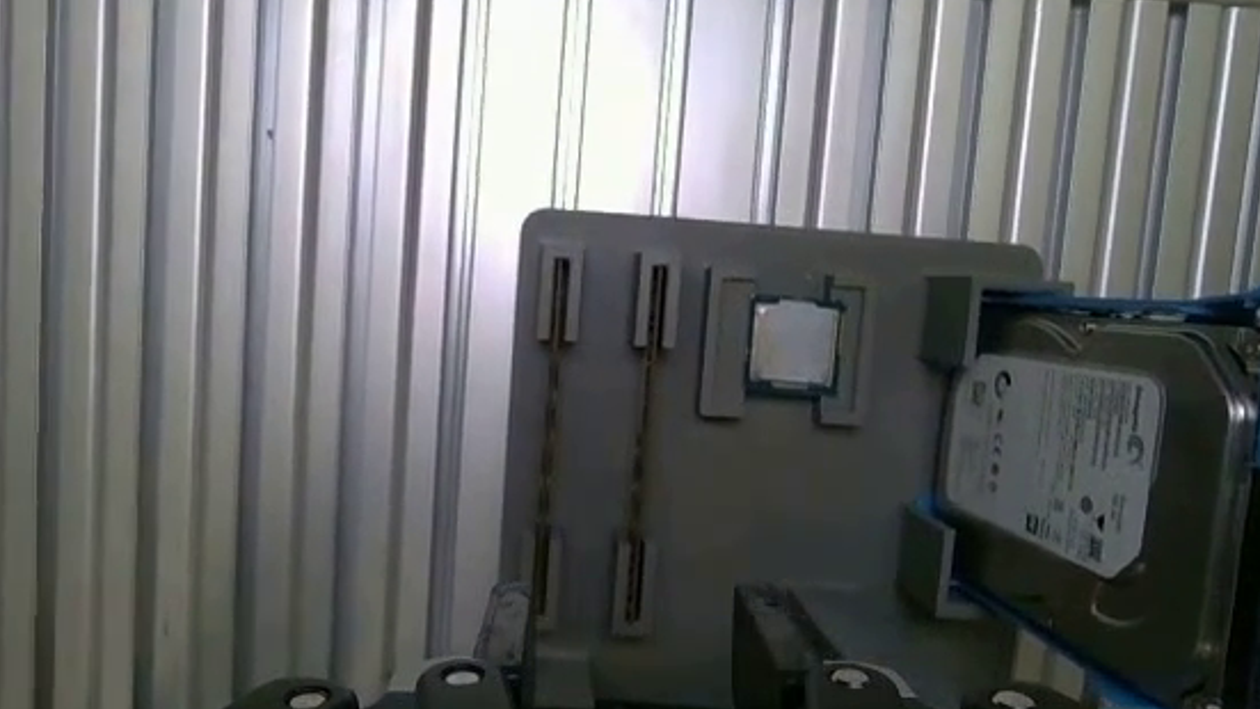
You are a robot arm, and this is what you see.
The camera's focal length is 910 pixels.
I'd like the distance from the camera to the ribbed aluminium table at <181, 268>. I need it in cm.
The camera is 34.9cm from the ribbed aluminium table at <181, 268>.

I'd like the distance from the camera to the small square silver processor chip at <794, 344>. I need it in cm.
The camera is 34.0cm from the small square silver processor chip at <794, 344>.

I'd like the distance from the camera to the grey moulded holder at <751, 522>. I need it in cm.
The camera is 35.7cm from the grey moulded holder at <751, 522>.

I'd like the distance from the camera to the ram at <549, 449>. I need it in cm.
The camera is 34.9cm from the ram at <549, 449>.

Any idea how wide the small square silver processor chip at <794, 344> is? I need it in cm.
Somewhere near 3.2cm.

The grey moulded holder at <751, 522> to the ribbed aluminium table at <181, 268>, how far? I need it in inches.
The distance is about 9.6in.

